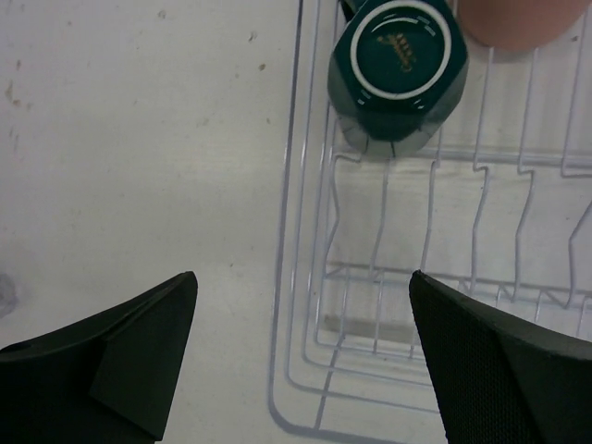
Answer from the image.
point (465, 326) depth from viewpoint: 0.102 metres.
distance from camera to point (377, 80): 0.173 metres.
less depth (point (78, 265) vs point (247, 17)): Point (247, 17).
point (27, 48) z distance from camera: 0.357 metres.
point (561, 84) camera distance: 0.278 metres.
